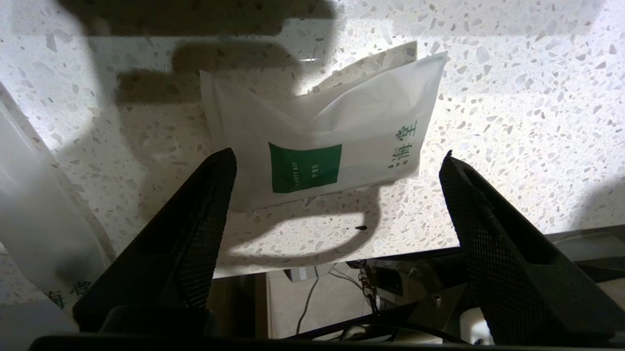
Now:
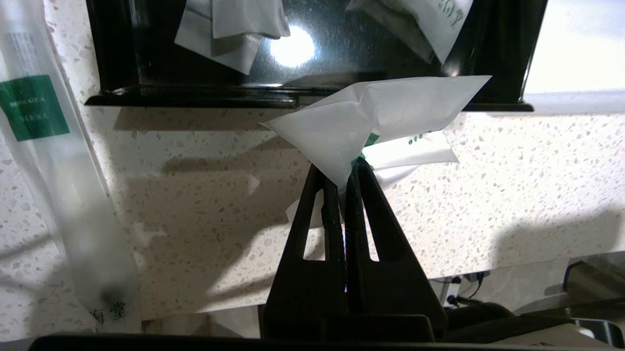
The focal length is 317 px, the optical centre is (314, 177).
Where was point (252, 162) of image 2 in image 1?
[247, 88]
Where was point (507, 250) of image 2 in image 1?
[597, 209]
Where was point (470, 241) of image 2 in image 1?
[552, 197]
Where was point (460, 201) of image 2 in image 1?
[551, 146]
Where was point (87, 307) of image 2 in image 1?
[41, 288]
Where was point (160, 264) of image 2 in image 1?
[135, 229]
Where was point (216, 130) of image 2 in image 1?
[184, 35]
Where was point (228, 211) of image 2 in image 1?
hidden
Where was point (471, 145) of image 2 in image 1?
[594, 59]
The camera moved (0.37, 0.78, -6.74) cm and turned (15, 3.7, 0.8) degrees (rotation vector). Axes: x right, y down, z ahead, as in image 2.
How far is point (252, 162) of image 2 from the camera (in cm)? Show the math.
Same point in image 1: (247, 88)
Lens distortion: small
Corrected for the turn = (247, 88) rotated by (-15, -3.7, -0.8) degrees = (227, 174)
Parallax in x = 227 - 252 = -25 px
Pixels from centre = 227 - 314 = -87 px
Depth = (focal length * move right - pixels from centre * move ahead) / parallax = (317 * 0.37 - (-87) * (-6.74)) / (-25) = (117.29 - 586.38) / (-25) = -469.09 / (-25) = 18.8 cm
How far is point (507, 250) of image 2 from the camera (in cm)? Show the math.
Same point in image 1: (597, 209)
Lens distortion: small
Corrected for the turn = (597, 209) rotated by (-15, -3.7, -0.8) degrees = (578, 289)
Parallax in x = 578 - 507 = 71 px
Pixels from centre = 578 - 314 = 264 px
Depth = (focal length * move right - pixels from centre * move ahead) / parallax = (317 * 0.37 - 264 * (-6.74)) / 71 = (117.29 - (-1779.36)) / 71 = 1896.65 / 71 = 26.7 cm
